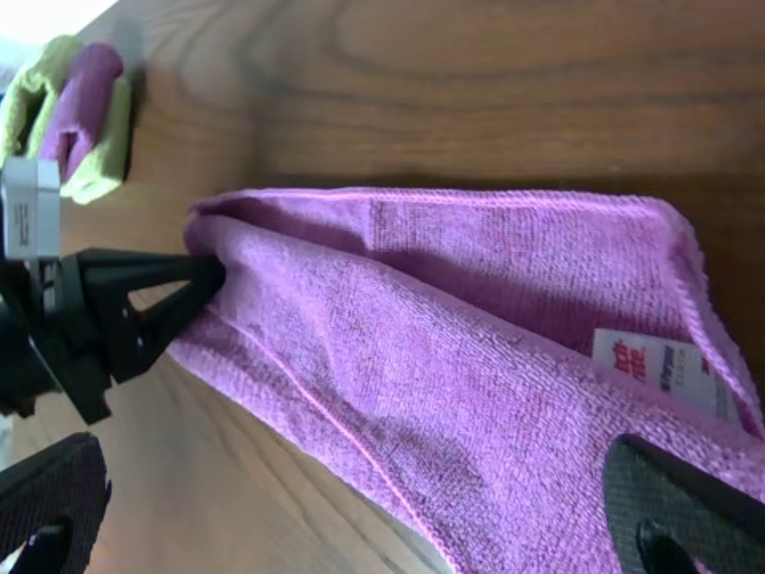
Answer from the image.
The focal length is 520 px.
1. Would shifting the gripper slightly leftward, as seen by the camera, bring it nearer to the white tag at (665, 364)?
no
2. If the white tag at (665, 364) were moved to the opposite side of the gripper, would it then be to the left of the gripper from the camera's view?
yes
